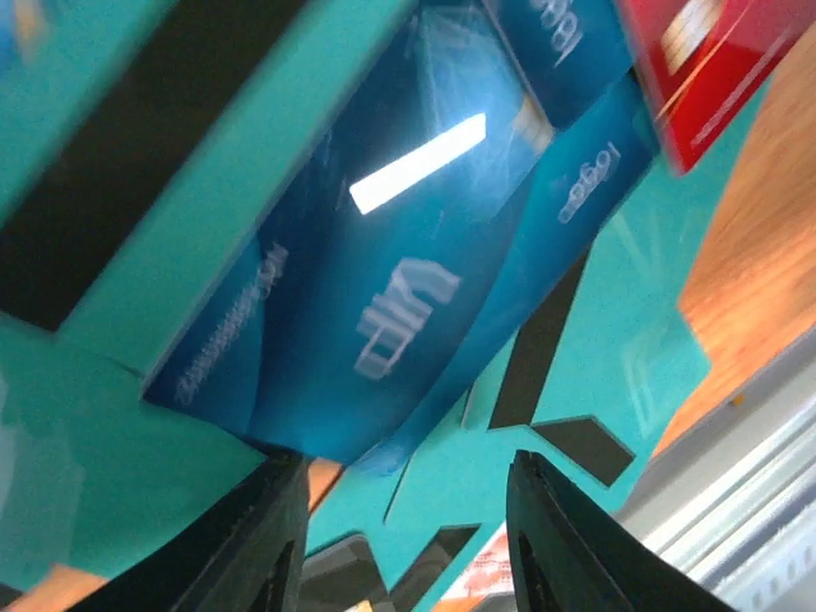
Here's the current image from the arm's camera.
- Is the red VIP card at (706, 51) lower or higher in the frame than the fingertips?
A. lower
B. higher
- B
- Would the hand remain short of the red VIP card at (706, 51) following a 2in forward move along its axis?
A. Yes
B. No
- B
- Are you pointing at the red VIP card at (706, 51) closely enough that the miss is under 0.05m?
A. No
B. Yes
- A
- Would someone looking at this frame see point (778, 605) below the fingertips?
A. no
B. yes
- B
